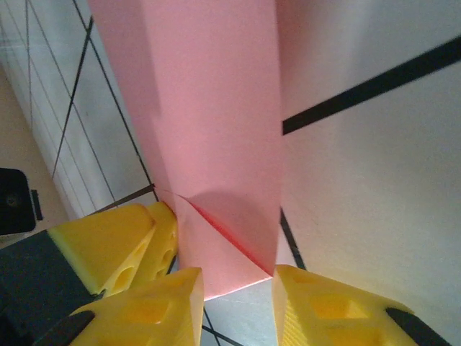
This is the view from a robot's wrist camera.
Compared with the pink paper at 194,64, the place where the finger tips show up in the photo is lower.
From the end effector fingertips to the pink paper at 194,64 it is 73 millimetres.
